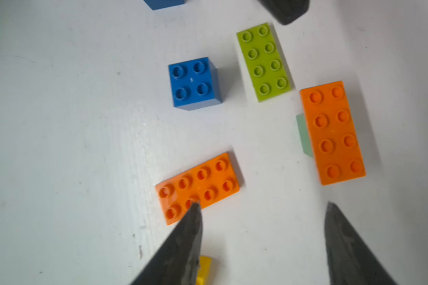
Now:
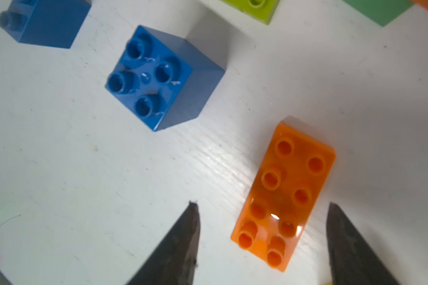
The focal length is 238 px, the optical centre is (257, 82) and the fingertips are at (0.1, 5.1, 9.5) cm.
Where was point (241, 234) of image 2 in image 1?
[162, 188]
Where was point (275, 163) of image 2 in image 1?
[208, 169]
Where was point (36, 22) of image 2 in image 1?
out of view
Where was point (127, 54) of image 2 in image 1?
[193, 65]
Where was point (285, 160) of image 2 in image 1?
[215, 172]
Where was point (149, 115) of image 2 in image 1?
[180, 100]
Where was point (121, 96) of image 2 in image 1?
[174, 79]
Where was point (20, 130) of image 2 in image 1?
[82, 19]
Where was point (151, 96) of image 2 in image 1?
[186, 90]
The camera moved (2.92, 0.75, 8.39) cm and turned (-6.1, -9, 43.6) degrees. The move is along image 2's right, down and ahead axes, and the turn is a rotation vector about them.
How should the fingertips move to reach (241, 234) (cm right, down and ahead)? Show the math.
Match in image 1: (162, 188)
Lens distortion: small
Corrected for the turn = (162, 188) rotated by (6.1, 9, -43.6) degrees = (285, 179)
Shift in y = 179 - 234 = -55 px
Pixels from centre = 179 - 82 = 97 px
Depth = (focal length · move down - pixels from centre · move ahead) / shift = (238 · 0.75 - 97 · 8.39) / (-55) = (178.5 - 813.83) / (-55) = -635.33 / (-55) = 11.6 cm
Right of the camera ≈ -0.8 cm
Down from the camera ≈ 6.9 cm
From the fingertips = (right, down, depth) - fingertips = (-0.8, 6.9, 11.6) - (0.1, 5.1, 9.5) = (-0.9, 1.8, 2.1) cm
Between the fingers? no
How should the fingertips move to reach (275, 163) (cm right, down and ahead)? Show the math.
Match in image 1: (208, 169)
Lens distortion: small, but non-square pixels can throw off triangulation
Depth by eye ≈ 11.8 cm
Right of the camera ≈ 0.9 cm
Down from the camera ≈ 3.8 cm
From the fingertips = (right, down, depth) - fingertips = (0.9, 3.8, 11.8) - (0.1, 5.1, 9.5) = (0.8, -1.3, 2.3) cm
Between the fingers? no
